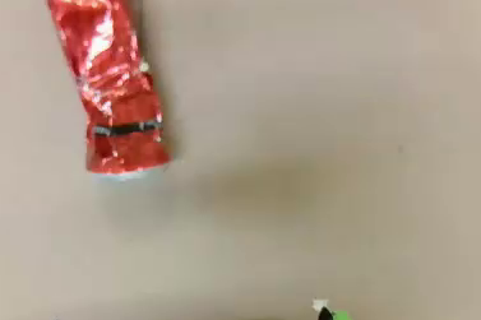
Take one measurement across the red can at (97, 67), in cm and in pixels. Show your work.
True size ≈ 3.9 cm
Opposite edges: (72, 72), (143, 58)
Apparent size = √((143 - 72)² + (72 - 58)²) = 72 px
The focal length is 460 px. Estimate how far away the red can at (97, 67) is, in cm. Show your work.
Distance = focal length × true size / apparent size = 460 × 3.9 / 72 = 24.9 cm
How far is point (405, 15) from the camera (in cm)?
24.1
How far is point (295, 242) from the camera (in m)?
0.295
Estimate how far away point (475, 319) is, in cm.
29.3
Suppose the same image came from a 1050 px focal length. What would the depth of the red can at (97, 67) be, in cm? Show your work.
Distance = focal length × true size / apparent size = 1050 × 3.9 / 72 = 56.9 cm
